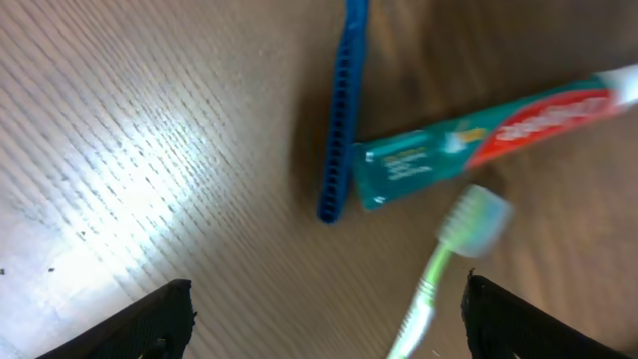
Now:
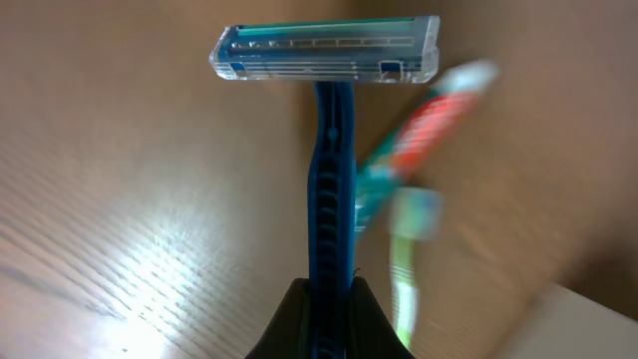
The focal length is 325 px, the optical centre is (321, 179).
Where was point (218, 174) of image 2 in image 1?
[236, 79]
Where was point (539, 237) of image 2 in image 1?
[612, 306]
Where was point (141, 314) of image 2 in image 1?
[81, 233]
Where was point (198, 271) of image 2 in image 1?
[172, 204]
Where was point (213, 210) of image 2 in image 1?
[214, 130]
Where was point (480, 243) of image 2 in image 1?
[539, 289]
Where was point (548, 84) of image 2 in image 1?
out of view
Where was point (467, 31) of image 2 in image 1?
out of view
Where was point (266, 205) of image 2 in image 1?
[289, 148]
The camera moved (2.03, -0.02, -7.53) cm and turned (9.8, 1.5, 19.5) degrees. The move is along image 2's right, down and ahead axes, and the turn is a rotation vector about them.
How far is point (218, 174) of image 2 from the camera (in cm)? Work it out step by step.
Same point in image 1: (236, 79)
Lens distortion: small
Without the rotation = (236, 79) rotated by (-9.8, -1.5, -19.5) degrees = (211, 170)
Disparity in x = 211 - 218 = -7 px, too small to triangulate
Depth by eye ≈ 23.1 cm
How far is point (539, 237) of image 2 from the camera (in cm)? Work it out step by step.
Same point in image 1: (612, 306)
Lens distortion: small
Without the rotation = (612, 306) rotated by (-9.8, -1.5, -19.5) degrees = (648, 259)
Disparity in x = 648 - 539 = 109 px
Pixels from centre = 648 - 321 = 327 px
Depth = (focal length · move right - pixels from centre · move ahead) / disparity = (325 · 2.03 - 327 · (-7.53)) / 109 = (659.75 - (-2462.31)) / 109 = 3122.06 / 109 = 28.6 cm
